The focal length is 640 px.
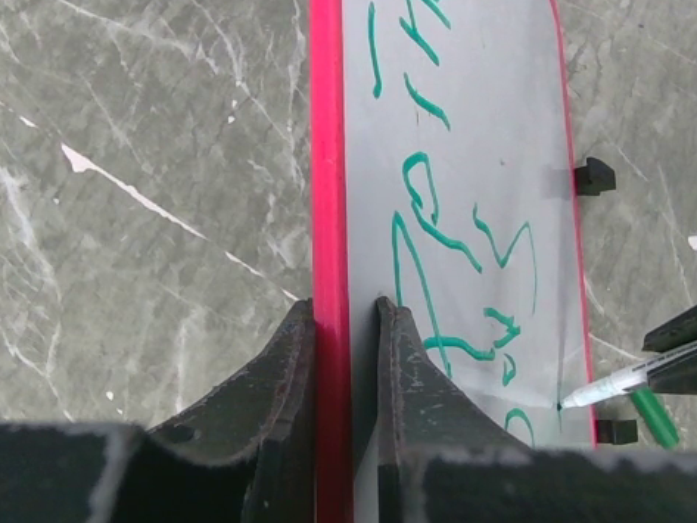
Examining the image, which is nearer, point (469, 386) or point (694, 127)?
point (469, 386)

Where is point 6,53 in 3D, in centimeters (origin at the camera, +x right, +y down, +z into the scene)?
(-20.2, -12.4, 38.4)

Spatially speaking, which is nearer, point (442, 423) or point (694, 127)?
point (442, 423)

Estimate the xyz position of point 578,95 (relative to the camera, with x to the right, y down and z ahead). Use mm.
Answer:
(152, -110, 408)

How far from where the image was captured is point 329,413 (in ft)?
0.398

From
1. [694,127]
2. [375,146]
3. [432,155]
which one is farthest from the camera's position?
[694,127]

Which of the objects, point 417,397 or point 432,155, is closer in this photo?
point 417,397

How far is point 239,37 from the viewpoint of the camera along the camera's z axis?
0.396m

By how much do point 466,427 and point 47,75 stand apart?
0.382 meters

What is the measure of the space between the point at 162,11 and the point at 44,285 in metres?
0.179

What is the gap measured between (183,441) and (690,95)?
1.458ft

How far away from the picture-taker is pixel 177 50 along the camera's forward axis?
39.2 cm

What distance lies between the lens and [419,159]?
17.1 cm

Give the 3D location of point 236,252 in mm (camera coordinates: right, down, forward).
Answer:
(-64, -5, 375)

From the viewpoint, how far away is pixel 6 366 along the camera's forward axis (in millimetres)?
356

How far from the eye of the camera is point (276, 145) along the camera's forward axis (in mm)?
387

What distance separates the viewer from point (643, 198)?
15.76 inches

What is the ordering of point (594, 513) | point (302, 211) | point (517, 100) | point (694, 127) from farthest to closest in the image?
point (694, 127) → point (302, 211) → point (517, 100) → point (594, 513)

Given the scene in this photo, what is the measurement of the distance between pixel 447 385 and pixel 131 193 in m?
0.318

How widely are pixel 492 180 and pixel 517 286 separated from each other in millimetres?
45

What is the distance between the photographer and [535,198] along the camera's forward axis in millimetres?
285

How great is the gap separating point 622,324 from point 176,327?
268mm

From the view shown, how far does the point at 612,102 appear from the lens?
41.0 centimetres
